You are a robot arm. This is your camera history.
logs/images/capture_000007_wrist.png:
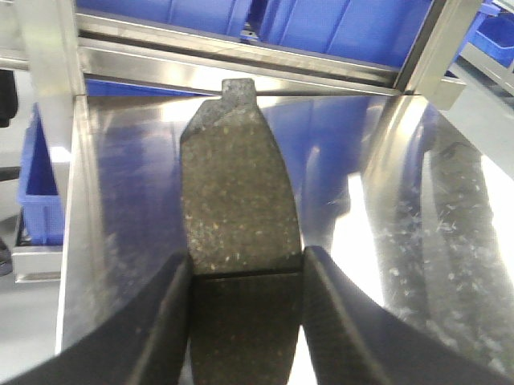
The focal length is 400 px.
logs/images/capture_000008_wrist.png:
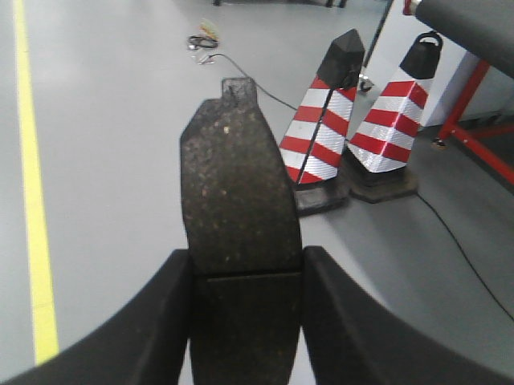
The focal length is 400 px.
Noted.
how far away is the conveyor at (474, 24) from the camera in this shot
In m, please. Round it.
around 1.23 metres
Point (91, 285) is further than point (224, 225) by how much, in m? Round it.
around 1.09 metres
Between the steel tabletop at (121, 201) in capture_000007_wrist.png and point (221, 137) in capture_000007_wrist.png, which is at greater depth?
the steel tabletop at (121, 201) in capture_000007_wrist.png
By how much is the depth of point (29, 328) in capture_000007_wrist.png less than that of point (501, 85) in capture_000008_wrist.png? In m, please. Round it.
1.00 metres
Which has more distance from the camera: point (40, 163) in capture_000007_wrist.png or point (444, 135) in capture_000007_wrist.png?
point (40, 163) in capture_000007_wrist.png
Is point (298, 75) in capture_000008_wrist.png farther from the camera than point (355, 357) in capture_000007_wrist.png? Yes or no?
yes
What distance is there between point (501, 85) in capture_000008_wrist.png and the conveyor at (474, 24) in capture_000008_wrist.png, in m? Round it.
around 1.10 metres
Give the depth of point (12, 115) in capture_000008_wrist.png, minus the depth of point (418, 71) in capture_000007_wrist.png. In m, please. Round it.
1.02 metres
